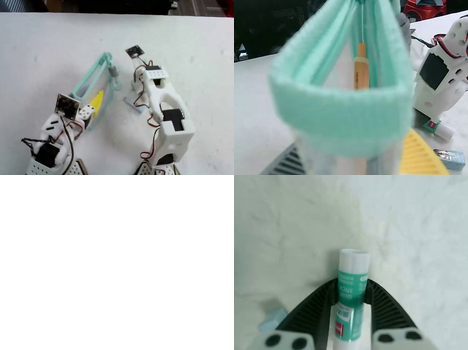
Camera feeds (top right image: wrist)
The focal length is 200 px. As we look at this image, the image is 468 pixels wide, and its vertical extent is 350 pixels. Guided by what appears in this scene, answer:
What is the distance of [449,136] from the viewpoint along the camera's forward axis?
0.32 m

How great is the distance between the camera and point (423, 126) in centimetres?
33.8

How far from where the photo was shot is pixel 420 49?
0.51 m

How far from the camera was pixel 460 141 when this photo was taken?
31.3 centimetres

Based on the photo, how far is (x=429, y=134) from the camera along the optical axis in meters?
0.33
